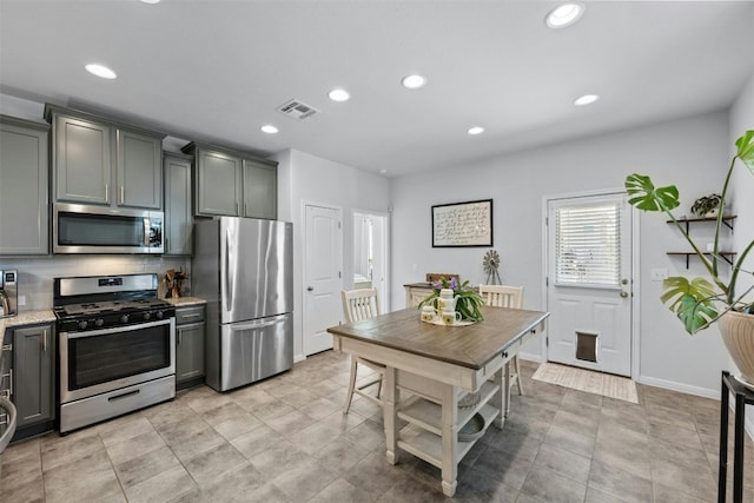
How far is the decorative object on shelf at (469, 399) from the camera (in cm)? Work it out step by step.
Edges: (458, 401), (480, 399)
Physical size ≈ 15.2 cm
Apparent size = √((480 − 458)² + (401 − 399)²) = 22 px
Focal length ≈ 320 px
Distance = focal length × physical size ÷ apparent size = 320 × 15.2 ÷ 22 = 221.1 cm
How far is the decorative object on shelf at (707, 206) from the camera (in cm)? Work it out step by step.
Edges: (690, 211), (721, 200)
Physical size ≈ 29.9 cm
Apparent size = √((721 − 690)² + (211 − 200)²) = 33 px
Distance = focal length × physical size ÷ apparent size = 320 × 29.9 ÷ 33 = 289.9 cm
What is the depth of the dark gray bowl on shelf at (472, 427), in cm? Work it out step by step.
Edges: (459, 441), (483, 417)
Physical size ≈ 23.2 cm
Apparent size = √((483 − 459)² + (441 − 417)²) = 34 px
Distance = focal length × physical size ÷ apparent size = 320 × 23.2 ÷ 34 = 218.4 cm
